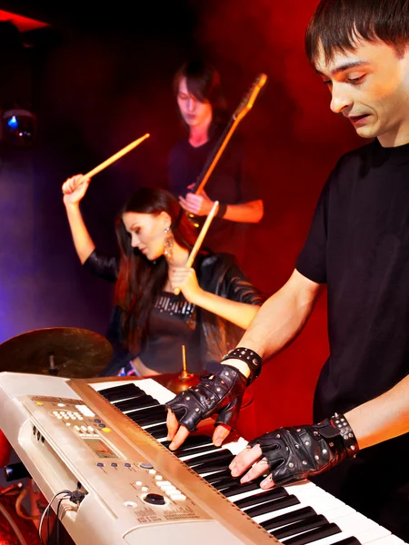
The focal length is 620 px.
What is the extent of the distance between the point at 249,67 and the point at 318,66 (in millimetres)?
1942

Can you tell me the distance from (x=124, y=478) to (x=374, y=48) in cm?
105

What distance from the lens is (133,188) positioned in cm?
426

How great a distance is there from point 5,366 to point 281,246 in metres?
1.53

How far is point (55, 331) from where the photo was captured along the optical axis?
2498 millimetres

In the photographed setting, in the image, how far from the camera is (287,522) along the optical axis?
1.13 meters

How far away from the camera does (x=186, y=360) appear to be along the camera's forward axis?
336cm

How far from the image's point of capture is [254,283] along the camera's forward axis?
134 inches

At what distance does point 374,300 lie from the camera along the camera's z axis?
154 centimetres

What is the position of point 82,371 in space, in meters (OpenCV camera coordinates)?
(-0.55, 0.45, 2.75)

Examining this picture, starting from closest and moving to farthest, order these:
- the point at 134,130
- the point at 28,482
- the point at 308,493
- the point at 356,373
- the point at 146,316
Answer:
the point at 308,493
the point at 356,373
the point at 28,482
the point at 146,316
the point at 134,130

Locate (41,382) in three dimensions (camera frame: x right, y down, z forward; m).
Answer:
(-0.48, 0.33, 1.82)

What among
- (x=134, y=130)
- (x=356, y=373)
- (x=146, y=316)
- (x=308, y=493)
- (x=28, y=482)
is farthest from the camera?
(x=134, y=130)

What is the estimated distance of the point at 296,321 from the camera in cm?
177

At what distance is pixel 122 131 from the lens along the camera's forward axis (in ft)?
14.0

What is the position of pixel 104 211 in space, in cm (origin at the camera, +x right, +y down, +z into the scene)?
(-71, -44, 439)

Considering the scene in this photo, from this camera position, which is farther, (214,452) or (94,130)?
(94,130)

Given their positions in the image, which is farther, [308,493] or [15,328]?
[15,328]

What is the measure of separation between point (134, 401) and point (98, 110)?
10.1 feet

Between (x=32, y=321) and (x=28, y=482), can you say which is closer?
(x=28, y=482)

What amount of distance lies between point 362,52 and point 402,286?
0.55 m

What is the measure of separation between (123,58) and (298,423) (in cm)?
264

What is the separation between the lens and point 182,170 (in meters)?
3.76
